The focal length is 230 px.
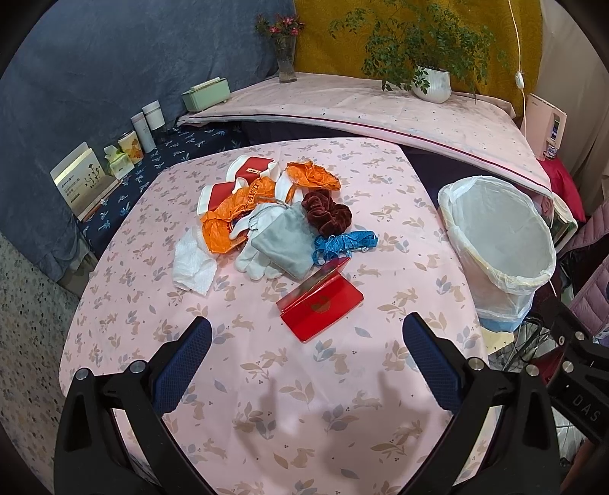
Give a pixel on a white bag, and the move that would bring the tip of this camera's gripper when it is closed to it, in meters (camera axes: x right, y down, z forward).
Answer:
(499, 244), offset (0.441, -0.042, 0.267)

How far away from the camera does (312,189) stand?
0.34 m

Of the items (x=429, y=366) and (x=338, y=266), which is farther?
(x=338, y=266)

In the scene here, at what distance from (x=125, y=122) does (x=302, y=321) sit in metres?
1.07

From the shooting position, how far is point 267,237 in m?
0.29

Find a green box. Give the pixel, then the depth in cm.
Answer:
[206,95], 78.1 cm

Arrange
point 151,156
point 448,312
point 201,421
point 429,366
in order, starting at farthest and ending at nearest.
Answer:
1. point 151,156
2. point 448,312
3. point 201,421
4. point 429,366

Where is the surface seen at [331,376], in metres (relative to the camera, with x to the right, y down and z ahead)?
(0.026, 0.129, 0.209)

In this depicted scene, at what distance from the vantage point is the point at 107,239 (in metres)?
0.48

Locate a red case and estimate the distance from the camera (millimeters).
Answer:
(324, 305), 261 millimeters

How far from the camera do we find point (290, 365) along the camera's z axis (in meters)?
0.22

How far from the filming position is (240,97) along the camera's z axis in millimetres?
887

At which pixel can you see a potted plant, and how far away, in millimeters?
[430,82], 597 millimeters

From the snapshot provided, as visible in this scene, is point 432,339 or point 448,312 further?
point 448,312

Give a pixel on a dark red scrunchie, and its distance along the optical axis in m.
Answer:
(327, 215), 0.294 m

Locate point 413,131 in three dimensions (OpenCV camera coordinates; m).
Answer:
(0.260, -0.276, 0.470)

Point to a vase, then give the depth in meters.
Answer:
(286, 65), 0.968 meters

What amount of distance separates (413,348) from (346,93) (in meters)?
0.90

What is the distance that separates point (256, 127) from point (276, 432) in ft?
3.17

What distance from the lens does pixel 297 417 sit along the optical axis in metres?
0.18

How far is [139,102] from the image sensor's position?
68.0 centimetres

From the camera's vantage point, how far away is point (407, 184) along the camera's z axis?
0.39m

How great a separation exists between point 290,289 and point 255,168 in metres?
0.26
